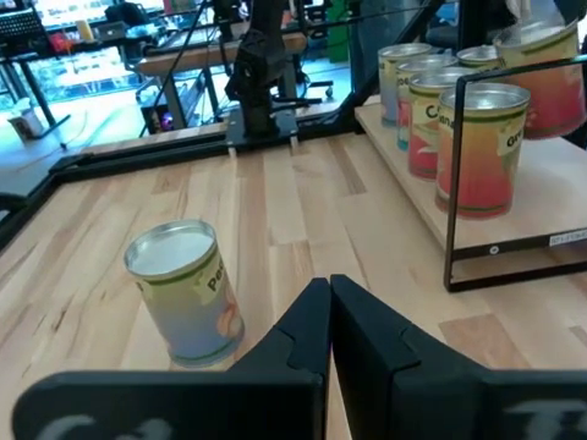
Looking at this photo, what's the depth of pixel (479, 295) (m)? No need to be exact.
0.33 meters
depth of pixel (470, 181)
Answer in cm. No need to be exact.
33 centimeters
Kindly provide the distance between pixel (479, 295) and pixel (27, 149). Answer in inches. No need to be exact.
163 inches
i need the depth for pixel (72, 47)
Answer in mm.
3291 millimeters
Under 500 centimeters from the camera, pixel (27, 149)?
yep
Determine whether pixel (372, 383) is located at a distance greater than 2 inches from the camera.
yep
